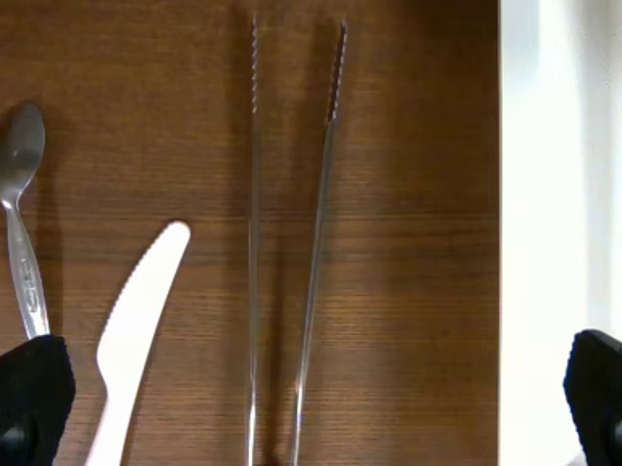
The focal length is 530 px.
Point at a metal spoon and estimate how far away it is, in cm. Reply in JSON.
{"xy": [15, 157], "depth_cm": 23.4}
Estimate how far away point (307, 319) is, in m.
0.24
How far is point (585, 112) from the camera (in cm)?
25.8
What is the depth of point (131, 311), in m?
0.24
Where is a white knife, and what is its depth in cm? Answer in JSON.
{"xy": [130, 330], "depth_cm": 23.8}
